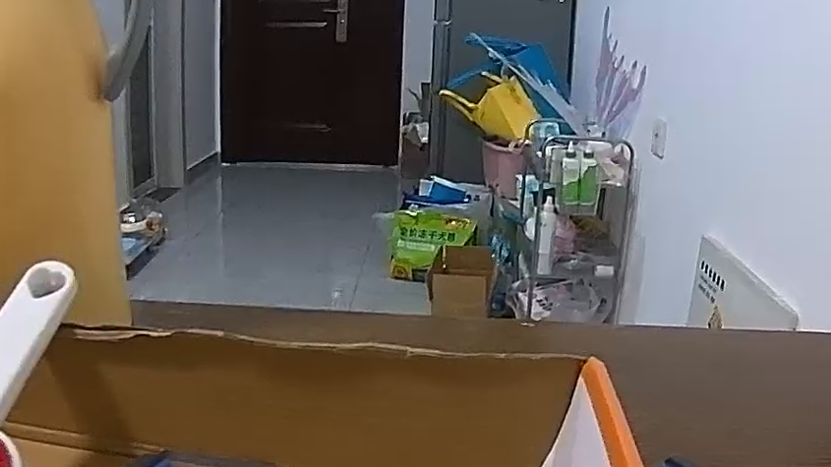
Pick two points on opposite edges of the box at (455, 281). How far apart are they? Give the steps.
Actual size ≈ 18.4 cm
Opposite edges: (427, 281), (492, 283)
Size in pixels = √((492 - 427)² + (283 - 281)²) = 65 px
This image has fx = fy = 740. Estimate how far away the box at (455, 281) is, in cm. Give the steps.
Distance = focal length · actual size / size in pixels = 740 · 18.4 / 65 = 209.5 cm
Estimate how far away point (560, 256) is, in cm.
201.6
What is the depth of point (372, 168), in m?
4.63
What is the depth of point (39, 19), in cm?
35.6
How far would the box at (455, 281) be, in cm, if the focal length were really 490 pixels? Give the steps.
Distance = focal length · actual size / size in pixels = 490 · 18.4 / 65 = 138.7 cm
